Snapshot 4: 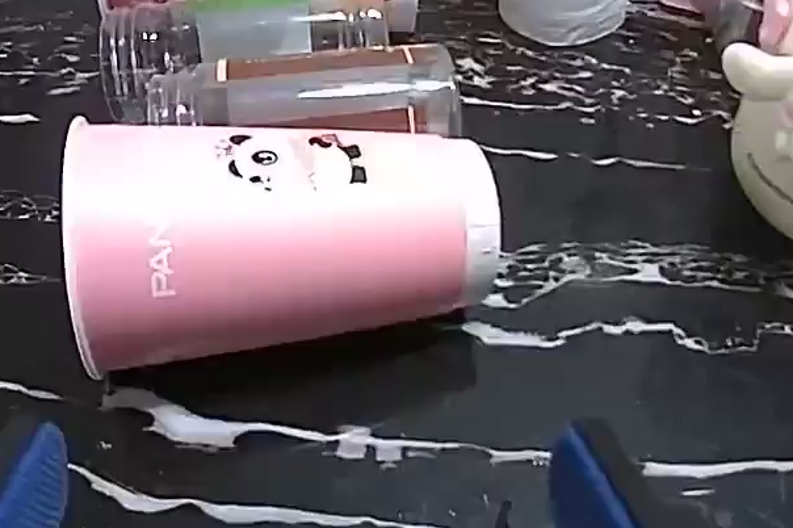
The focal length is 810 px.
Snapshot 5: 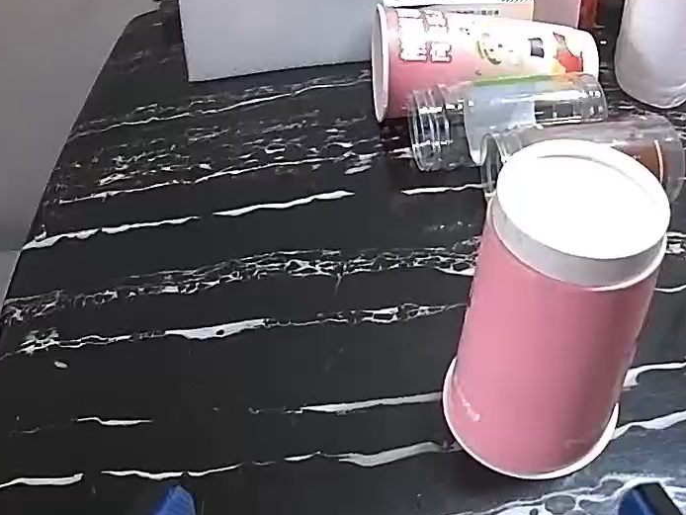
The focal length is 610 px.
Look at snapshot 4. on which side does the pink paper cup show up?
Left

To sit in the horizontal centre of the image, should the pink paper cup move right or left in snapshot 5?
Left

